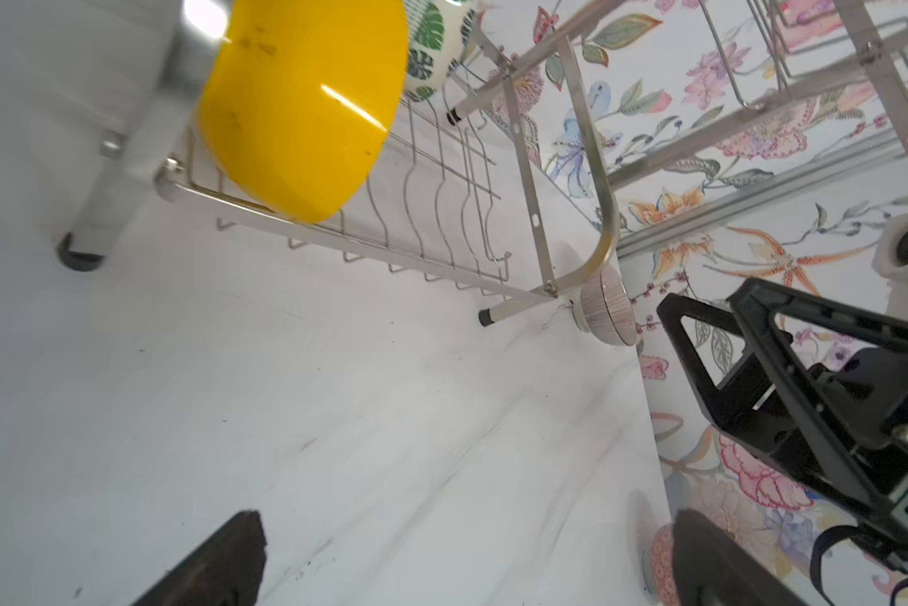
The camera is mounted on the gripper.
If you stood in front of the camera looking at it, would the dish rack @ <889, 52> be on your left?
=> yes
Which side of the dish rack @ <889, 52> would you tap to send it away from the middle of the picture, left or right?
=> left
